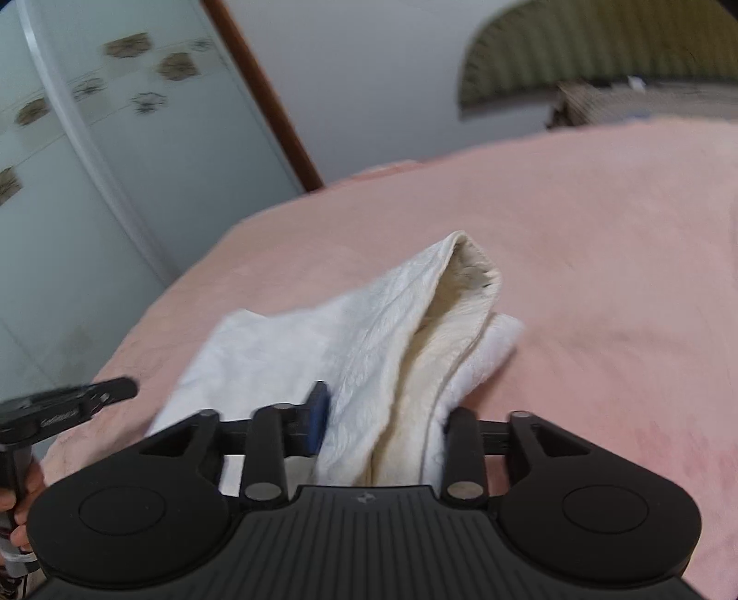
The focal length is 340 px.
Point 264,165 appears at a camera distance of 1.308 m.
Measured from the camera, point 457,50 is 0.924 m away.
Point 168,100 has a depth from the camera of 0.901 m.
